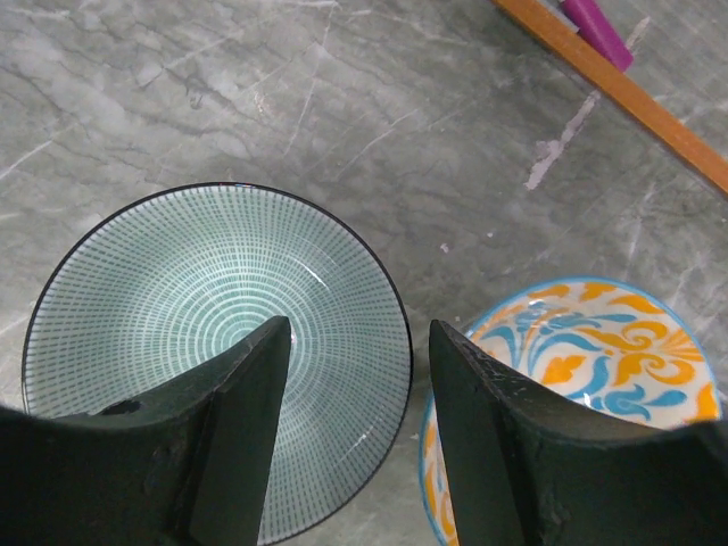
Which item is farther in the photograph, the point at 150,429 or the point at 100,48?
the point at 100,48

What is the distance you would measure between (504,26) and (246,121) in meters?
0.12

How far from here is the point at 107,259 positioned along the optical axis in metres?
0.13

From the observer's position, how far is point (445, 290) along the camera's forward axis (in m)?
0.20

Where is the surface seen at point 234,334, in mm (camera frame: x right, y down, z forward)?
(-47, 22, 163)

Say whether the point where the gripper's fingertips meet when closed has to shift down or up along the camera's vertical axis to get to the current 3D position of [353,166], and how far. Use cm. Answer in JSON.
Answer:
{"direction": "up", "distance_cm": 6.6}

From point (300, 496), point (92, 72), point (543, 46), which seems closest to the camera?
point (300, 496)

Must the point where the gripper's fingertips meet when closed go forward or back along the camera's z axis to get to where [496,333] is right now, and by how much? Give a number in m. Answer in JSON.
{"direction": "forward", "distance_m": 0.040}

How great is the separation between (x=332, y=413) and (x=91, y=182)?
5.16 inches

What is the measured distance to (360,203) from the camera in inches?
7.66

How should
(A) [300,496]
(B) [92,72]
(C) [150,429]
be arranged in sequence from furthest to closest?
(B) [92,72] > (A) [300,496] > (C) [150,429]

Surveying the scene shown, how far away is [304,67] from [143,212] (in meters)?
0.10

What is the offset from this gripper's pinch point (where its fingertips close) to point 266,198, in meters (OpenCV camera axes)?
(-0.030, -0.042, -0.017)

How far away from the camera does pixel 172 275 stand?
0.478 feet

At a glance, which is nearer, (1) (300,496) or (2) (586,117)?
(1) (300,496)

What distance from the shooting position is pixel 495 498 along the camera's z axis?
7.9cm

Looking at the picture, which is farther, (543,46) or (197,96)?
(543,46)

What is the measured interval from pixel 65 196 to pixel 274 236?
0.10 meters

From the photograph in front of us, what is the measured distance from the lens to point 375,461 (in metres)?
0.14

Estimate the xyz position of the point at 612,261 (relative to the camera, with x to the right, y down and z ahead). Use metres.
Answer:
(0.123, -0.007, 0.217)

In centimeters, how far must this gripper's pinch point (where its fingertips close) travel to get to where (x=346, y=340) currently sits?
0.9

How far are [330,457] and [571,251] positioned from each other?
0.15 m

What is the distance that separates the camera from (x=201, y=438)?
0.08m

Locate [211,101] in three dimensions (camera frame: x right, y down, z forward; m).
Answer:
(-0.062, -0.072, 0.182)

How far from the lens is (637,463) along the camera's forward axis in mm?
43

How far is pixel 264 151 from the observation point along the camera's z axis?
187 millimetres

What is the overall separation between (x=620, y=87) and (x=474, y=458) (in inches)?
6.78
